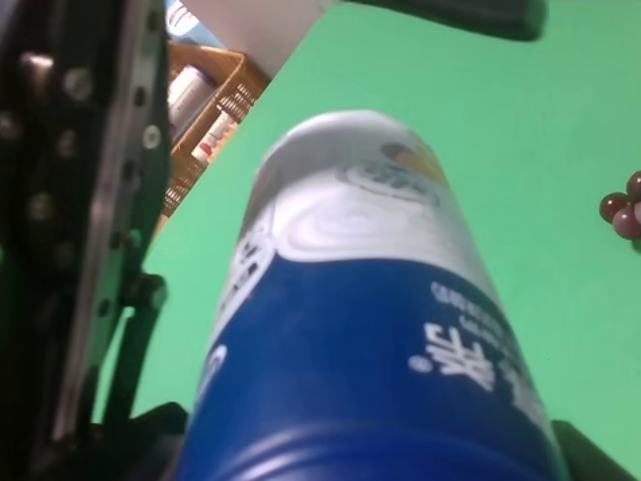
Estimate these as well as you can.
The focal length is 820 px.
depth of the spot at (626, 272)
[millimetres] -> ~452 millimetres
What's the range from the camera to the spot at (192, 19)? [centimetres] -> ~137.2 centimetres
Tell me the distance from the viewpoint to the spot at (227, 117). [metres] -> ~1.230 metres
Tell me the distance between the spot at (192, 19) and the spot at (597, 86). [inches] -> ~37.3 inches
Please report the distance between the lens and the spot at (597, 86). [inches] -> ~21.7 inches
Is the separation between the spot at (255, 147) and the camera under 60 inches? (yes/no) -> yes
